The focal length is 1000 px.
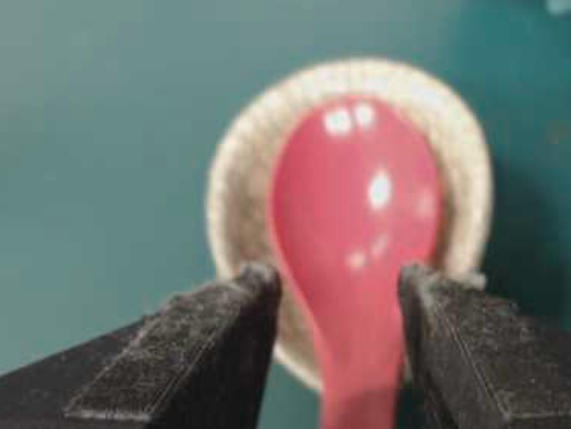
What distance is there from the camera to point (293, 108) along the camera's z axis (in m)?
0.244

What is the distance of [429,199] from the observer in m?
0.209

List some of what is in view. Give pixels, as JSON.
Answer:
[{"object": "spoon", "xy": [355, 219]}]

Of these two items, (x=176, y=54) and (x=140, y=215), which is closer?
(x=140, y=215)

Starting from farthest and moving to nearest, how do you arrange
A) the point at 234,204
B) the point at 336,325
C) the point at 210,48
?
the point at 210,48 > the point at 234,204 > the point at 336,325

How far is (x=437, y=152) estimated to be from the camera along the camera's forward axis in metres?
0.224

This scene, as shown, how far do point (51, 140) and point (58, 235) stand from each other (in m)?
0.036

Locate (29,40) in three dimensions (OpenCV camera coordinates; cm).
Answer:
(-8.0, -5.4, 32.1)

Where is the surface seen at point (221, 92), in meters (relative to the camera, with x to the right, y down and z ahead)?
(-0.018, -0.035, 0.288)

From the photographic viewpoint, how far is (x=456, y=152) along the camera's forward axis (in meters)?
0.219

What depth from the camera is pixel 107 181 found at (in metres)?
0.275

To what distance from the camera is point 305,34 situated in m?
0.296

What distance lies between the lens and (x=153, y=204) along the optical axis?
0.874ft

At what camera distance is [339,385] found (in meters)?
0.174

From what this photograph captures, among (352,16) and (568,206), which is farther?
(352,16)

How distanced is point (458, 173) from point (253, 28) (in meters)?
0.109

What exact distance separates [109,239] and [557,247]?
0.114 metres

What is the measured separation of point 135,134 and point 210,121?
2.2 centimetres
